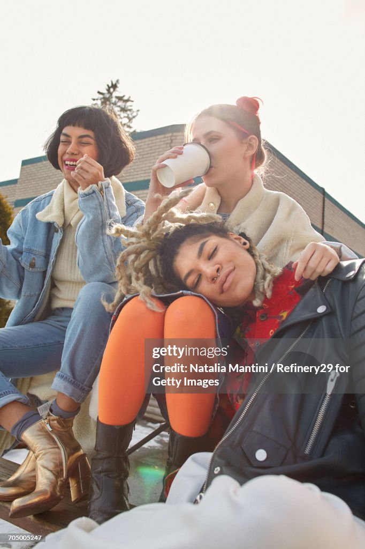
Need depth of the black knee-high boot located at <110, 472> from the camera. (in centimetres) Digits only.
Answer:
131.6
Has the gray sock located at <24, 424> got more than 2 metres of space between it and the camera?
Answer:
no
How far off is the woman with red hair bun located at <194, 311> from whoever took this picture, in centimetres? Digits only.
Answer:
130.2
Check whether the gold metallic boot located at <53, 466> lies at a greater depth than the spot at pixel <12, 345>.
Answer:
no
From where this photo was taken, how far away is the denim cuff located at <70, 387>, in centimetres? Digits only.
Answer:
154.5
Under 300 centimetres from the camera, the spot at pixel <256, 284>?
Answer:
yes
